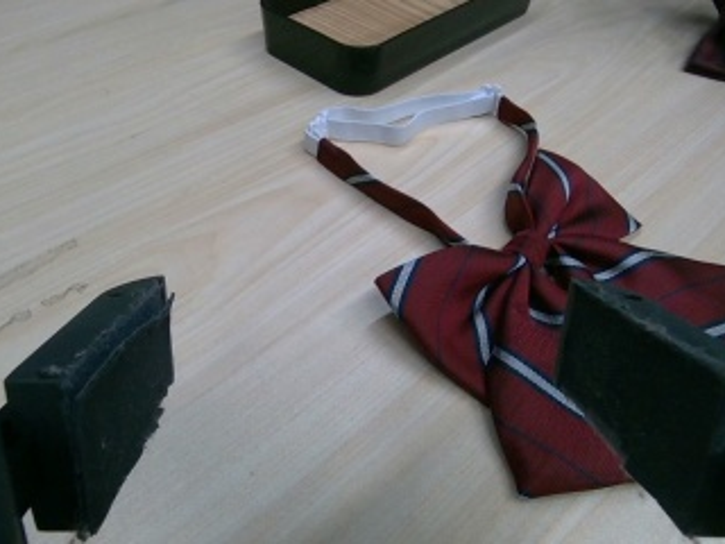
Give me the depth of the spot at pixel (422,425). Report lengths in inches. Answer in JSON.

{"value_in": 6.7}

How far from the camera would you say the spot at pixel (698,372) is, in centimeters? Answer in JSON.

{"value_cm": 7.0}

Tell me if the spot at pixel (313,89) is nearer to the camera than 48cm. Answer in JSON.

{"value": true}

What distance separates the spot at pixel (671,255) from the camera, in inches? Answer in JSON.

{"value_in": 8.5}

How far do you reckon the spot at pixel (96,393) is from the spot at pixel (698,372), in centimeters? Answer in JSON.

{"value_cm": 8.3}

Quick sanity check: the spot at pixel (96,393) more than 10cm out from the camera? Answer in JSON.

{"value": false}

